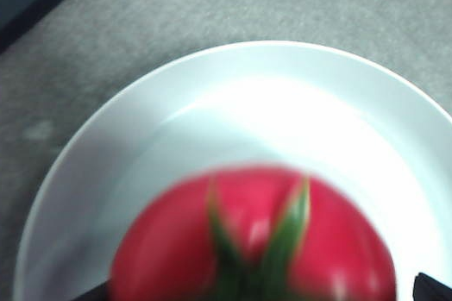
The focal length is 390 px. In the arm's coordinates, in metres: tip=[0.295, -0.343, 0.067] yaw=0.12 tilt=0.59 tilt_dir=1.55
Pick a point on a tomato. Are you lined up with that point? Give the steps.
Tomato: at (256, 287)
Where the gripper would land: (273, 285)
Error right in the image ≈ -0.007 m
Error up in the image ≈ 0.000 m
Image right, in the arm's axes = (cos(yaw), sin(yaw)) = (cos(0.12), sin(0.12)) = (0.993, 0.120)
Image up, in the arm's axes = (-sin(yaw), cos(yaw)) = (-0.120, 0.993)
Move = error right · image right + error up · image up = -0.007 · (0.993, 0.120) + 0.000 · (-0.120, 0.993) = (-0.007, -0.001) m
Goal = tip + move = (0.295, -0.343) + (-0.007, -0.001) = (0.288, -0.344) m
Distance to move = √((-0.007)² + (-0.001)²) = 0.007 m
Lined up (within 0.02 m)? 0.007 < 0.02, so yes
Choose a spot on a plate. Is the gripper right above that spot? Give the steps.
Plate: at (350, 97)
Where the gripper would land: (273, 285)
Error right in the image ≈ 0.036 m
Error up in the image ≈ 0.078 m
Image right, in the arm's axes = (cos(yaw), sin(yaw)) = (cos(0.12), sin(0.12)) = (0.993, 0.120)
Image up, in the arm's axes = (-sin(yaw), cos(yaw)) = (-0.120, 0.993)
Move = error right · image right + error up · image up = 0.036 · (0.993, 0.120) + 0.078 · (-0.120, 0.993) = (0.026, 0.082) m
Goal = tip + move = (0.295, -0.343) + (0.026, 0.082) = (0.321, -0.261) m
Distance to move = √(0.026² + 0.082²) = 0.086 m
Lined up (within 0.02 m)? 0.086 ≥ 0.02, so no
